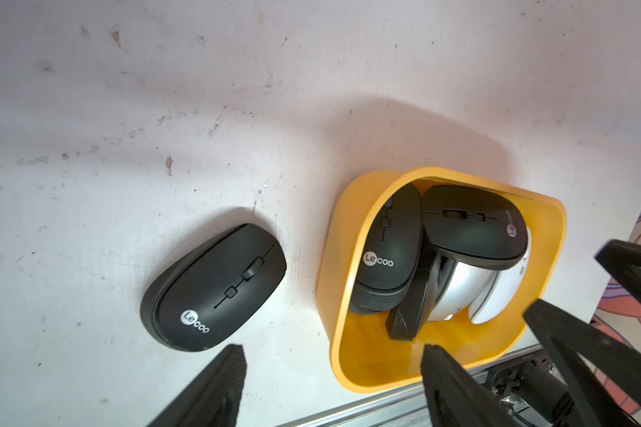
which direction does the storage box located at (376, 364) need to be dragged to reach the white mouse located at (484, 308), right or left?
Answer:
right
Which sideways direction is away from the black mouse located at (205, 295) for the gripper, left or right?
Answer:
right
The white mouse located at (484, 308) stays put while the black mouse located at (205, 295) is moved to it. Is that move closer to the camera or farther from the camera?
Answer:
farther
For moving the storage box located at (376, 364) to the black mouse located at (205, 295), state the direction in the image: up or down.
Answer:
up
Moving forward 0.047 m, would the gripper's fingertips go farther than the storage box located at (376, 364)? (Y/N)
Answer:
N
